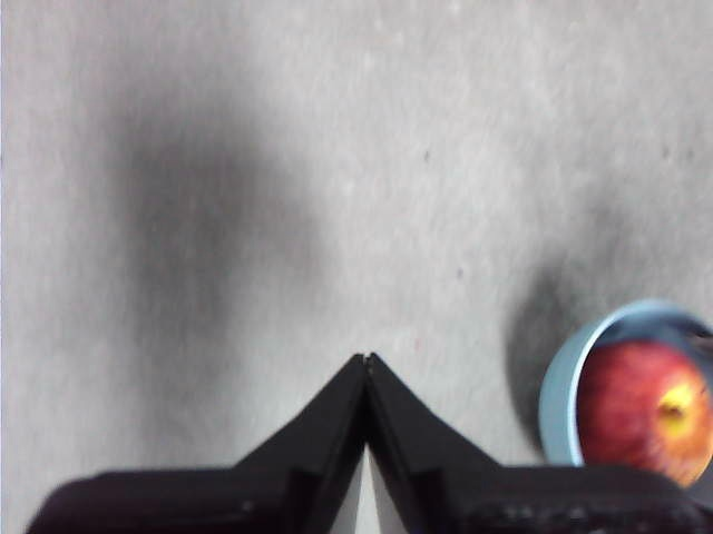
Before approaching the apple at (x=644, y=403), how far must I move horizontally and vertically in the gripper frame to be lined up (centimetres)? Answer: Right 13.4 cm / down 7.6 cm.
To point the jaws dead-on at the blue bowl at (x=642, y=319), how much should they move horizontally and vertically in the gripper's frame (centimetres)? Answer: Right 14.7 cm / down 5.0 cm.
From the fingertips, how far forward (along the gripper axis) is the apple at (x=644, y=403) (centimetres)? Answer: 10.2 cm.
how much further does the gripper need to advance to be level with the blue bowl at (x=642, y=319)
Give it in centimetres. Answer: 13.9 cm.
